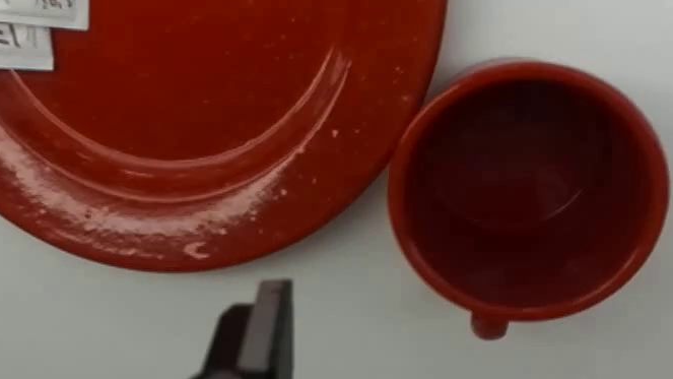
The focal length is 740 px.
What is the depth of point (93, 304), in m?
0.388
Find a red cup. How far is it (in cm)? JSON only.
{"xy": [530, 168], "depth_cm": 32.7}
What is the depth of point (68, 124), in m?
0.353
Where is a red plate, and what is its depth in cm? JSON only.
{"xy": [170, 154], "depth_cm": 35.2}
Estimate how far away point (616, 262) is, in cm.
27.9
